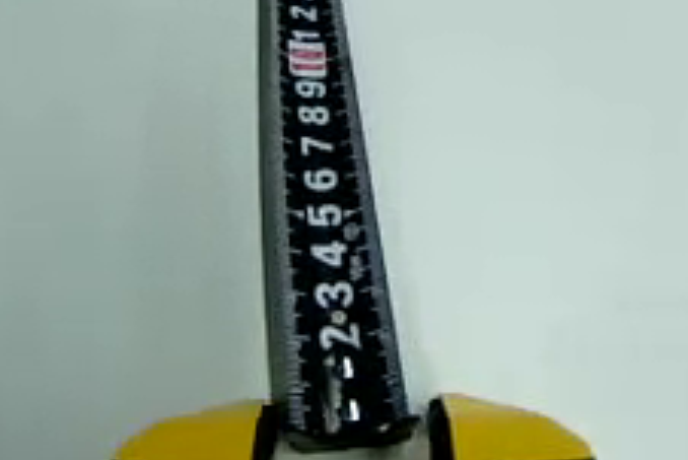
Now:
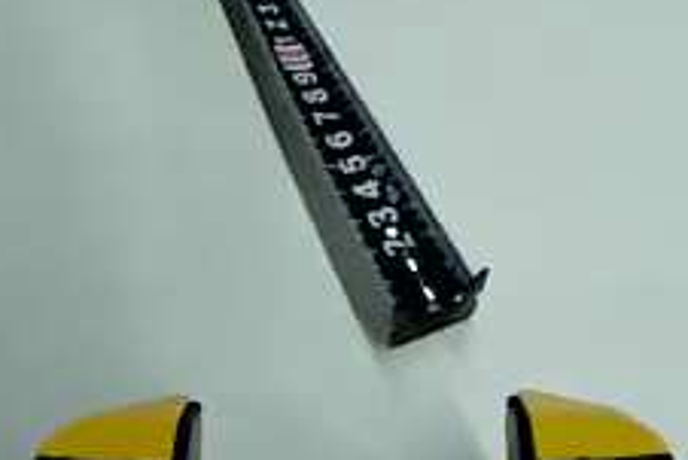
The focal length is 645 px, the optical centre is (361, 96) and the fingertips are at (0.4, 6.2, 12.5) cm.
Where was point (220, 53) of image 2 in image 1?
[243, 29]
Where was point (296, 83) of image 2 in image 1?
[297, 95]
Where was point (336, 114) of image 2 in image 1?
[330, 144]
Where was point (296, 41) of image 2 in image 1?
[319, 39]
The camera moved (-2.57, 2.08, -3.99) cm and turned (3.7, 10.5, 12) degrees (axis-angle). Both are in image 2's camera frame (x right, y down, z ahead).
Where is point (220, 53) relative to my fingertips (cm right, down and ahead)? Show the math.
Same point in image 1: (243, 29)
Lens distortion: small
Corrected for the turn = (243, 29) rotated by (-3.7, -10.5, -12) degrees = (109, 108)
Shift in x = 109 - 220 = -111 px
Pixels from centre = 109 - 361 = -252 px
Depth = (focal length × move right - pixels from centre × move ahead) / shift = (645 × (-2.57) - (-252) × (-3.99)) / (-111) = (-1657.65 - 1005.48) / (-111) = -2663.13 / (-111) = 24.0 cm
Right of the camera = (x - centre x) × depth / focal length = (220 - 361) × 24.0 / 645 = -5.2 cm
Down from the camera = (y - centre y) × depth / focal length = (53 - 96) × 24.0 / 645 = -1.6 cm
From the fingertips = (right, down, depth) - fingertips = (-5.2, -1.6, 24.0) - (0.4, 6.2, 12.5) = (-5.6, -7.8, 11.5) cm
If I closed now, would that point be between the fingertips? no
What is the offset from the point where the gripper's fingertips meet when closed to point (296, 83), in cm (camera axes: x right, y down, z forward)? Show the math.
Same point in image 1: (297, 95)
Lens distortion: small
Corrected for the turn = (297, 95) rotated by (-3.7, -10.5, -12) degrees = (180, 164)
Shift in x = 180 - 296 = -116 px
Pixels from centre = 180 - 361 = -181 px
Depth = (focal length × move right - pixels from centre × move ahead) / shift = (645 × (-2.57) - (-181) × (-3.99)) / (-116) = (-1657.65 - 722.19) / (-116) = -2379.84 / (-116) = 20.5 cm
Right of the camera = (x - centre x) × depth / focal length = (296 - 361) × 20.5 / 645 = -2.1 cm
Down from the camera = (y - centre y) × depth / focal length = (83 - 96) × 20.5 / 645 = -0.4 cm
From the fingertips = (right, down, depth) - fingertips = (-2.1, -0.4, 20.5) - (0.4, 6.2, 12.5) = (-2.5, -6.6, 8.0) cm
If I closed now, would that point be between the fingertips? no
